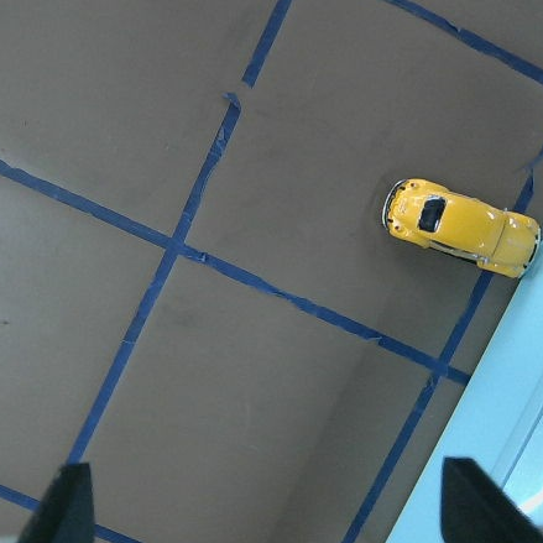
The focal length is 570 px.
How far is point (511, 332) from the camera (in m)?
0.447
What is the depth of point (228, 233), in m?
0.447
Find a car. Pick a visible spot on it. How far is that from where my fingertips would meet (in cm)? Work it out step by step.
Where the fingertips would meet: at (263, 478), depth ≈ 16.0 cm
Car: at (431, 217), depth ≈ 41.7 cm
Forward = object depth - fingertip depth = 41.7 - 16.0 = 25.7 cm
Right of the fingertips ≈ 13.9 cm
Down from the fingertips ≈ -9.4 cm
Straight-line distance = √(forward² + right² + down²) = √(25.7² + 13.9² + (-9.4)²) = 30.7 cm
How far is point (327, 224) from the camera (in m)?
0.450
